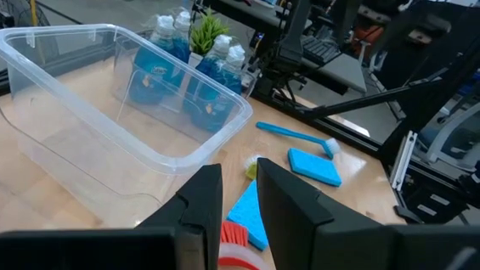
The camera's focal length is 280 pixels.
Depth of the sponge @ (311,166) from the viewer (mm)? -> Roughly 544 mm.
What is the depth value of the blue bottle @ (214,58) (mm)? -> Depth: 500 mm.
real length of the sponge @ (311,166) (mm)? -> It comes to about 107 mm.
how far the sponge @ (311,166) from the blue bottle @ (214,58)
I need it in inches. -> About 11.2 in.
